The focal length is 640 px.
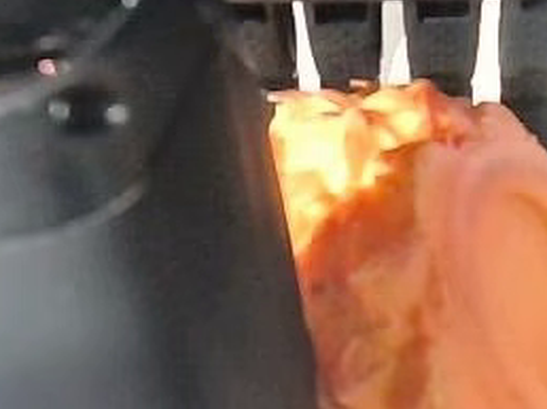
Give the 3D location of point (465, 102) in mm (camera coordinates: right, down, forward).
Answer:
(33, -18, 106)

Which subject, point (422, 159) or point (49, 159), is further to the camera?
point (422, 159)

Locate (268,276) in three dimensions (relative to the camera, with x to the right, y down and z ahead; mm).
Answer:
(-1, 7, 64)

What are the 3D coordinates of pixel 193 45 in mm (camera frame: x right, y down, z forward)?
(-6, -13, 53)

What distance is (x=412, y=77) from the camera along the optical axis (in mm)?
121

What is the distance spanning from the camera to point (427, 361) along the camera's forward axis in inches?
3.17

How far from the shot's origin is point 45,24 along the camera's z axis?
54mm

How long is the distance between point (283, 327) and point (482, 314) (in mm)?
34

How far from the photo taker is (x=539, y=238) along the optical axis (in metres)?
0.10

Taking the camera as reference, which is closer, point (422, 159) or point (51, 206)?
point (51, 206)

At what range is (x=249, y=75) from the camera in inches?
2.47

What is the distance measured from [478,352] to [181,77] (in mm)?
56

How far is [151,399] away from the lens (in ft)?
0.17

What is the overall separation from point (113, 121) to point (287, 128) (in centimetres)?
6.4

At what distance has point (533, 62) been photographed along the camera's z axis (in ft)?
0.35

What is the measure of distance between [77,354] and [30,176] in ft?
0.04

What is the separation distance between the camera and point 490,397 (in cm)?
8.3

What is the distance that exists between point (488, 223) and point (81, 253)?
64mm

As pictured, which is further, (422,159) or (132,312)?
(422,159)

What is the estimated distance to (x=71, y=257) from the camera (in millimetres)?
47
